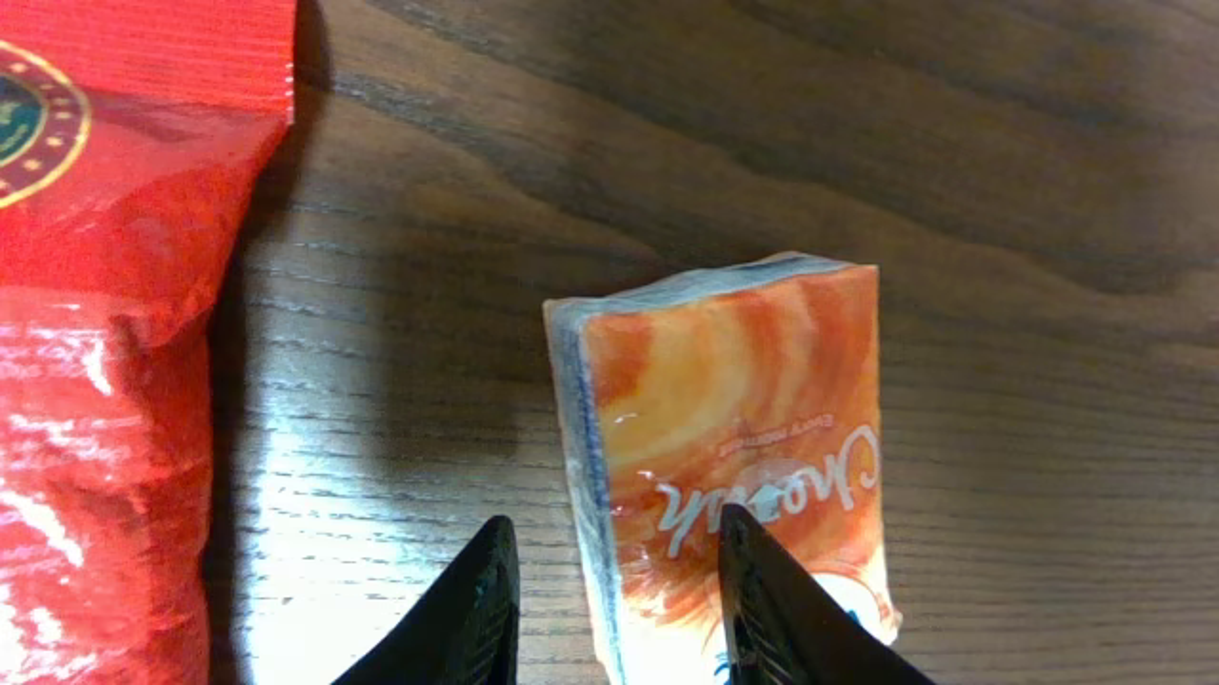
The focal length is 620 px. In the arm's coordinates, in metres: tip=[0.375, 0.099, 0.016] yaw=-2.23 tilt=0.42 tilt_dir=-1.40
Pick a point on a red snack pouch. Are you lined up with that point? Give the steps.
Red snack pouch: at (145, 82)
Where the gripper would land: (602, 566)
Gap right in the image ≈ -0.058 m
Gap up in the image ≈ 0.069 m
Image right, in the arm's axes = (cos(yaw), sin(yaw)) = (cos(-2.23), sin(-2.23)) = (-0.612, -0.790)
Image up, in the arm's axes = (-sin(yaw), cos(yaw)) = (0.790, -0.612)
Move = gap right × image right + gap up × image up = -0.058 × (-0.612, -0.790) + 0.069 × (0.790, -0.612) = (0.090, 0.004) m
Target = tip + move = (0.375, 0.099) + (0.090, 0.004) = (0.465, 0.103) m
Distance to move = √(0.090² + 0.004²) = 0.090 m
Lined up (within 0.02 m)? 0.090 ≥ 0.02, so no
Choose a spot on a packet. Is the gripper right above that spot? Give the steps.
Packet: at (713, 362)
Where the gripper would land: (602, 566)
Gap right in the image ≈ 0.016 m
Gap up in the image ≈ 0.031 m
Image right, in the arm's axes = (cos(yaw), sin(yaw)) = (cos(-2.23), sin(-2.23)) = (-0.612, -0.790)
Image up, in the arm's axes = (-sin(yaw), cos(yaw)) = (0.790, -0.612)
Move = gap right × image right + gap up × image up = 0.016 × (-0.612, -0.790) + 0.031 × (0.790, -0.612) = (0.015, -0.032) m
Target = tip + move = (0.375, 0.099) + (0.015, -0.032) = (0.390, 0.067) m
Distance to move = √(0.015² + (-0.032)²) = 0.035 m
Lined up (within 0.02 m)? 0.035 ≥ 0.02, so no
